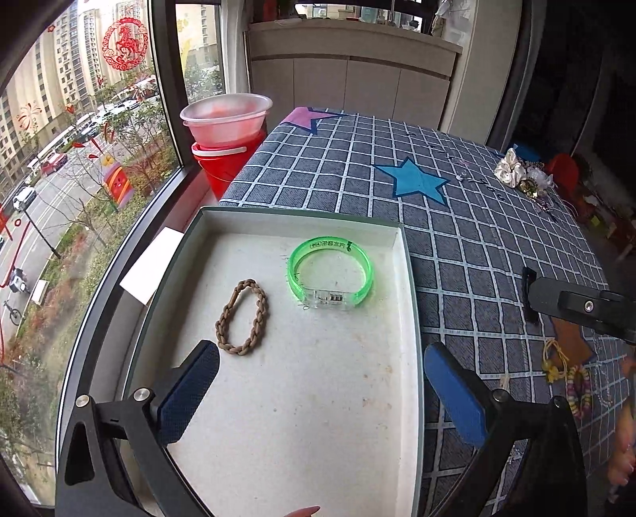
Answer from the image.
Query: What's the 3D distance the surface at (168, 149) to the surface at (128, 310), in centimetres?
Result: 74.5 centimetres
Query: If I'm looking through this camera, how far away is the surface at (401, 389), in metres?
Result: 0.168 metres
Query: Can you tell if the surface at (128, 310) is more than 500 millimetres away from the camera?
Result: yes
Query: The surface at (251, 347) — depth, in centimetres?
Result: 17.9 centimetres
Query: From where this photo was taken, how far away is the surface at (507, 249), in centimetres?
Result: 26.6 centimetres
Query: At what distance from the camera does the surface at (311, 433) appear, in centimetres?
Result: 14.8 centimetres
